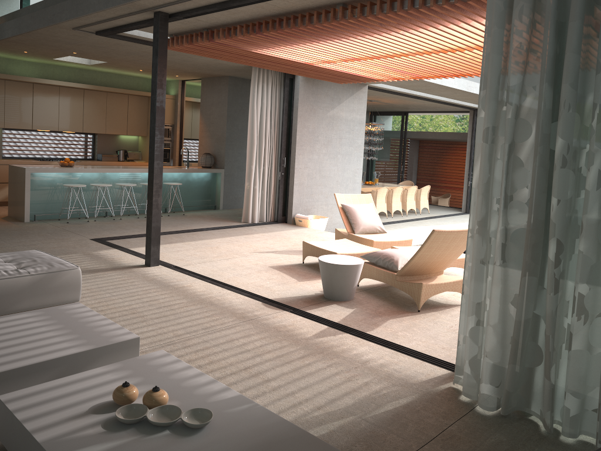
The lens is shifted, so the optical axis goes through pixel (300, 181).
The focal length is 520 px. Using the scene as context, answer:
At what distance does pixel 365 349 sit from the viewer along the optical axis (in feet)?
13.0

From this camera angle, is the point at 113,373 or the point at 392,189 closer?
the point at 113,373

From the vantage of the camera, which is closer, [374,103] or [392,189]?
[392,189]

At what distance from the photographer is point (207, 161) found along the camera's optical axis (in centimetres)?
1148

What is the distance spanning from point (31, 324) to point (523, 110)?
340 cm

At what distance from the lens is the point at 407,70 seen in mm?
8057

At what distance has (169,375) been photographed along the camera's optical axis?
9.16 ft

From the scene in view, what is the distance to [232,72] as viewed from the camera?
425 inches

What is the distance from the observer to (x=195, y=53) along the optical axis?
745cm

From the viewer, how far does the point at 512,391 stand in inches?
119

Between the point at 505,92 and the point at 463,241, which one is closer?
the point at 505,92

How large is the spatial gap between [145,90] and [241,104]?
9.24ft

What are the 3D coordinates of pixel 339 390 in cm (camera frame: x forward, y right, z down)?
(326, 25, 131)

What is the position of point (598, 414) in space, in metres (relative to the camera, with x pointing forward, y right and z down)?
(2.72, 1.56, 1.22)

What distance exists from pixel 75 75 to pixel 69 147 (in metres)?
1.63

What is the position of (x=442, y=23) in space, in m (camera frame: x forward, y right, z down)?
(5.00, 1.37, -1.53)

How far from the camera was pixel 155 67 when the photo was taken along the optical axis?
596 cm

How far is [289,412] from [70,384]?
1.19 m

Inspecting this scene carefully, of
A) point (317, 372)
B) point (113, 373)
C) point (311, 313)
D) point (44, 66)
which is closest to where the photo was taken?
point (113, 373)

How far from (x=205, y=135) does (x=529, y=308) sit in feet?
32.2

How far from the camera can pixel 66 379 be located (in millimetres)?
2687

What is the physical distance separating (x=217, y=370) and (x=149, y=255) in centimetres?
294

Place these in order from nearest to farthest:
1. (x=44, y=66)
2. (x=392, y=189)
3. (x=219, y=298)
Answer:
(x=219, y=298) < (x=44, y=66) < (x=392, y=189)
